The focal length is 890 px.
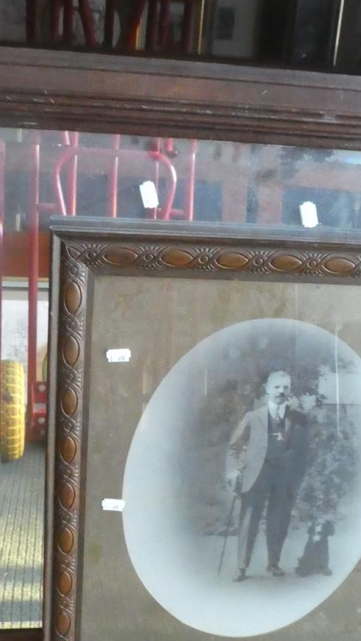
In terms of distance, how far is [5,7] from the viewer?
871 millimetres

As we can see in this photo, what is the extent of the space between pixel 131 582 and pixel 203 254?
331mm

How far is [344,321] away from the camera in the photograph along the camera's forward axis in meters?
0.82

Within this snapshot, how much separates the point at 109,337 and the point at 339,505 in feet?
0.94

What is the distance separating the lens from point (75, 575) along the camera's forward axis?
842mm

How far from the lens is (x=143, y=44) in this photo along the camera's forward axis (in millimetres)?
909

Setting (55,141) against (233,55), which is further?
(233,55)

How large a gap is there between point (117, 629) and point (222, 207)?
422 millimetres

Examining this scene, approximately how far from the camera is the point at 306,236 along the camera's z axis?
0.78 m

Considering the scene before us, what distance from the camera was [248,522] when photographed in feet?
2.81

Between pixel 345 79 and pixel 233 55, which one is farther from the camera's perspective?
pixel 233 55

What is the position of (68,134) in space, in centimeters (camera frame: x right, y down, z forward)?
(-10, -16, 76)

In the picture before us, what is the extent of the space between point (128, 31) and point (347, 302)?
1.15ft

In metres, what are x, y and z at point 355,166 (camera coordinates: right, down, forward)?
(0.16, -0.14, 0.81)

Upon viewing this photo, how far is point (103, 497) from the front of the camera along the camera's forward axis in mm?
832

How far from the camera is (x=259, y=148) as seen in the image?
2.59ft

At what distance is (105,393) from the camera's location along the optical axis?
2.64 feet

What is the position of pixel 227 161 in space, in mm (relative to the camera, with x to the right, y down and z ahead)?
(42, -140, 789)

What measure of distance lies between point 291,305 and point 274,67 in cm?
21

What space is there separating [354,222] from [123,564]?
0.39 meters
